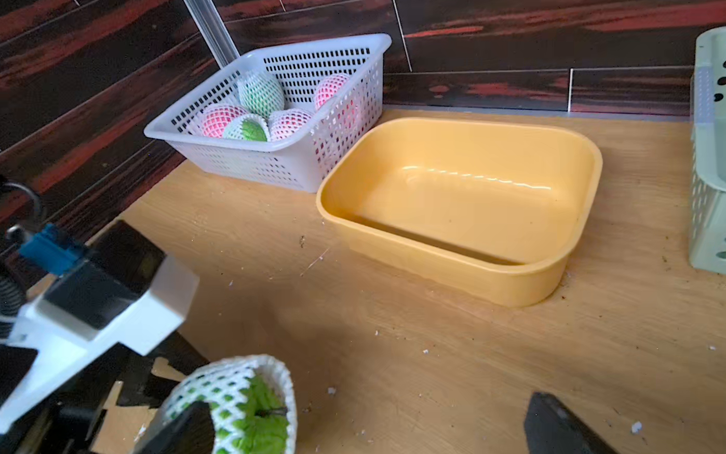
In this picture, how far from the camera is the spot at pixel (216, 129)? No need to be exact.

The camera is 567 millimetres from the spot at pixel (216, 129).

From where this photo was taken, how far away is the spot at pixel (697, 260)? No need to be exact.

About 254 millimetres from the camera.

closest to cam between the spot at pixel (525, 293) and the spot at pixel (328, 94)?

The nearer one is the spot at pixel (525, 293).

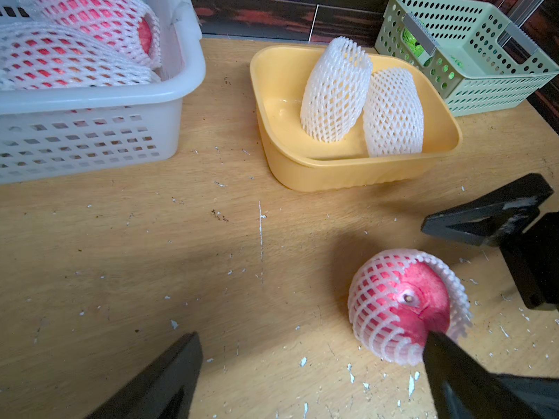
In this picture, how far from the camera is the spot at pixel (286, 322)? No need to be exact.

The camera is 204 millimetres from the spot at pixel (286, 322).

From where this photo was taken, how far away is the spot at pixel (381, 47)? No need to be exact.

About 417 millimetres from the camera.

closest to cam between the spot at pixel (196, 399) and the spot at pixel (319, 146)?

The nearer one is the spot at pixel (196, 399).

